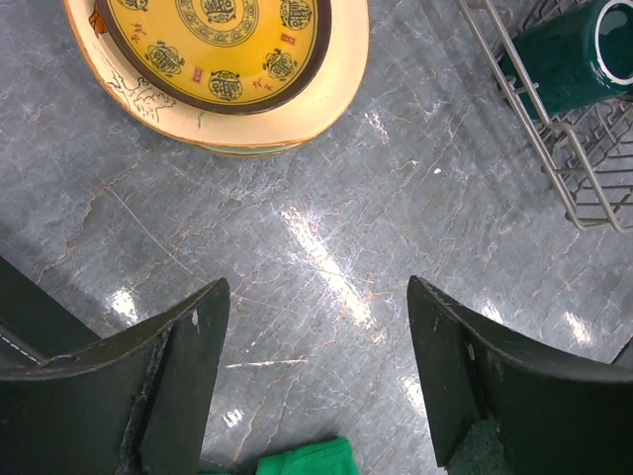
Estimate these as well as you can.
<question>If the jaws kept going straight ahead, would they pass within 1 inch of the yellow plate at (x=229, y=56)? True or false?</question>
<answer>false</answer>
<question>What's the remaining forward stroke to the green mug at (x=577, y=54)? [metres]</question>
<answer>about 0.233 metres</answer>
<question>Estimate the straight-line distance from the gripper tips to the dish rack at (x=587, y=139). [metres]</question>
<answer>about 0.450 metres</answer>
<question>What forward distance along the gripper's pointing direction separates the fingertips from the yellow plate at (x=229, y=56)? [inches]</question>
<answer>about 7.3 inches</answer>
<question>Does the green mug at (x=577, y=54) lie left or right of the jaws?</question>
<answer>right</answer>
